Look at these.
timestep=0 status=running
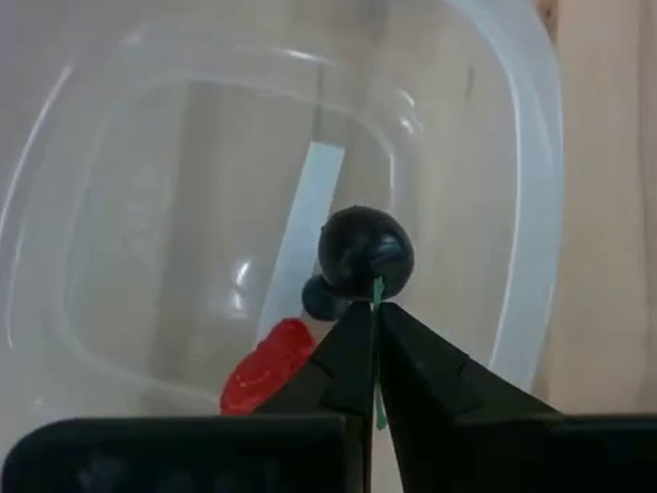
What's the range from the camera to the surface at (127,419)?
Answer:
3.6 centimeters
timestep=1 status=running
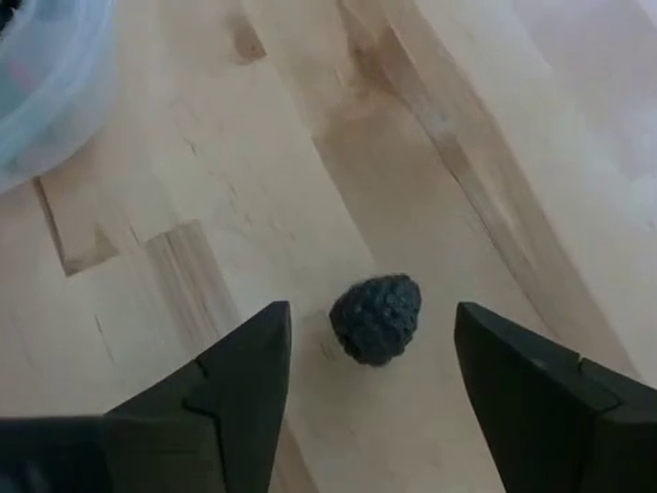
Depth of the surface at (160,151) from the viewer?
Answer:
14.9 centimeters
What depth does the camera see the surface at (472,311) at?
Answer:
10.0 centimeters
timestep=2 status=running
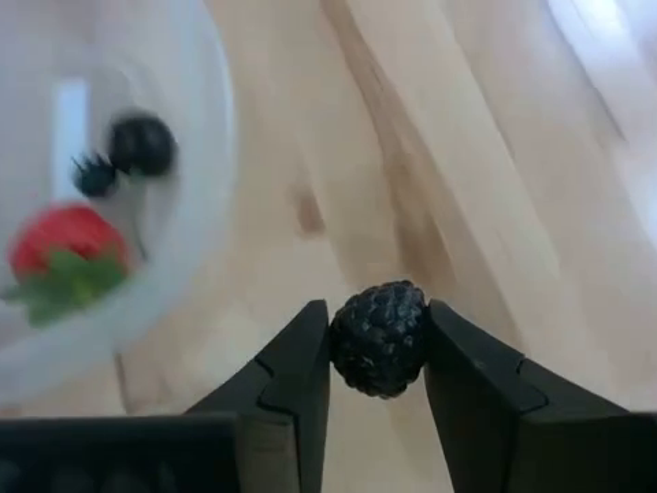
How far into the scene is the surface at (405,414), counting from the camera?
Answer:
16.2 centimeters
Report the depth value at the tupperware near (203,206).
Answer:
18.0 centimeters
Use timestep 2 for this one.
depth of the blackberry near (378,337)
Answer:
9.6 centimeters
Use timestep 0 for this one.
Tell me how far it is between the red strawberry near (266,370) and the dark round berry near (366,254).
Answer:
4.2 centimeters
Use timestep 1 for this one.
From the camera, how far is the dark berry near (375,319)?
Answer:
12.1 centimeters
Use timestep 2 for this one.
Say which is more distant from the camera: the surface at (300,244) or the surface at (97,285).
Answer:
the surface at (300,244)
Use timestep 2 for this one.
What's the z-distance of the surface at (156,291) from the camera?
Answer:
16.9 centimeters
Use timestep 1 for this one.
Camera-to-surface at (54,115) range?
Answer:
10.9 centimeters
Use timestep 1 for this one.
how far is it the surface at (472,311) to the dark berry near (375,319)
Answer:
2.9 centimeters
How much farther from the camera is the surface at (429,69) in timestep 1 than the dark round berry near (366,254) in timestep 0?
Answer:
4.5 centimeters
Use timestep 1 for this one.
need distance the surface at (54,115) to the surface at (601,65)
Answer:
17.4 centimeters
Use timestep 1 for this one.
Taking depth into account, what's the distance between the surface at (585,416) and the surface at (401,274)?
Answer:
8.1 centimeters
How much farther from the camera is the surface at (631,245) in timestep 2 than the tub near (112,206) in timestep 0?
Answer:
3.6 centimeters
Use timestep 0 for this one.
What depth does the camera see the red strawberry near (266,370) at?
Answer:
12.0 centimeters
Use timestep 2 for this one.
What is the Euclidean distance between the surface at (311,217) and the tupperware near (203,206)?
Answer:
4.3 centimeters
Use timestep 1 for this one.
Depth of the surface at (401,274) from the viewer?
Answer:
13.9 centimeters
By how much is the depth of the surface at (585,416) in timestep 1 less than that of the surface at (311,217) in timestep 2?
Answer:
12.0 centimeters
